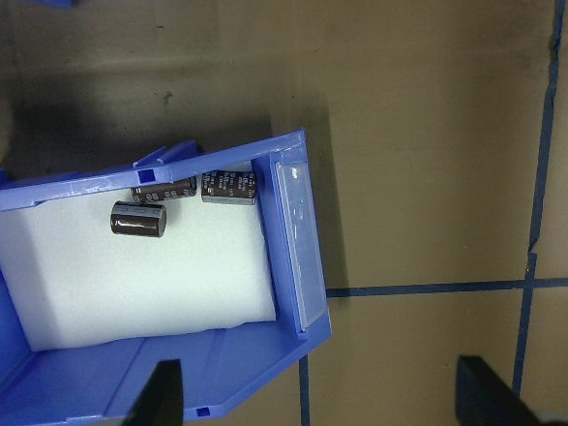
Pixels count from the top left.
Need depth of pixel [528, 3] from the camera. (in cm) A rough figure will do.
39 centimetres
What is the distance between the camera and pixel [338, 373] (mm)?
503 millimetres
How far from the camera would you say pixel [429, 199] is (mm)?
444 millimetres
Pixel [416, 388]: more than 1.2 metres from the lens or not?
No
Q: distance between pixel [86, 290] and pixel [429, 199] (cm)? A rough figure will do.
35 centimetres
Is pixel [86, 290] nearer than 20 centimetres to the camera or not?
No
